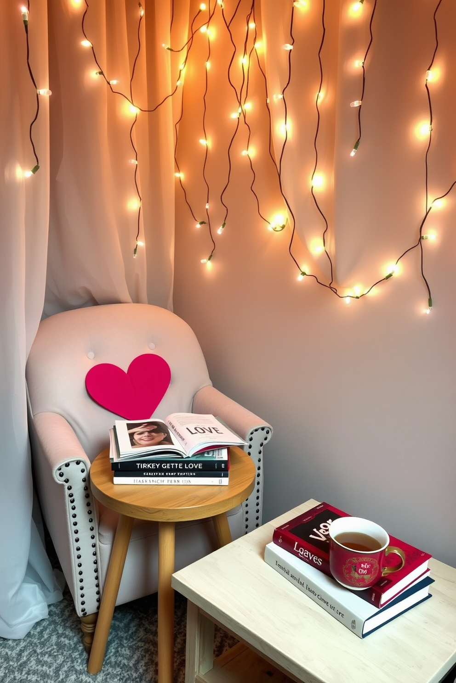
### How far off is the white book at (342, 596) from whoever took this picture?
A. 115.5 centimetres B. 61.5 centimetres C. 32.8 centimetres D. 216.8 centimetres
A

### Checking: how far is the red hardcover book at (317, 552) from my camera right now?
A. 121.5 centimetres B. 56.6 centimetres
A

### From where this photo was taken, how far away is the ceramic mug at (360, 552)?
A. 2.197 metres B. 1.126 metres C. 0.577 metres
B

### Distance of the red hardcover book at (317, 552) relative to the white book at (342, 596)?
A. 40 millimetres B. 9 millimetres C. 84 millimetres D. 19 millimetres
C

